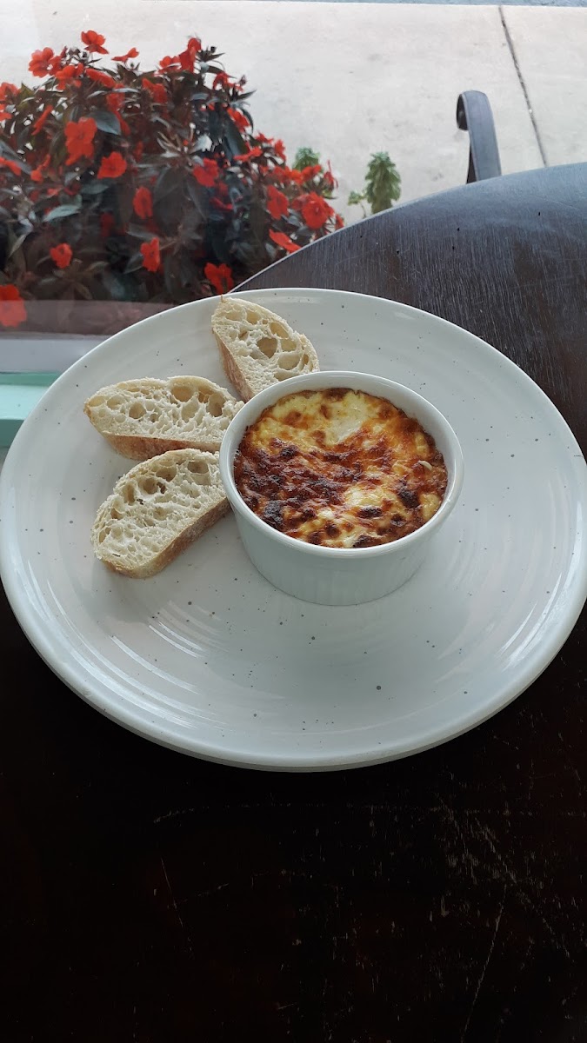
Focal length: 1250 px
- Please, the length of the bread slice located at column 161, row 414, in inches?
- approx. 2.7 inches
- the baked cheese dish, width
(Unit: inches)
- approx. 3.6 inches
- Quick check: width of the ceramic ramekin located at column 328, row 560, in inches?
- approx. 3.8 inches
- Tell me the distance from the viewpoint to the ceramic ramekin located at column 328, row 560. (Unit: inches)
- approx. 19.9 inches
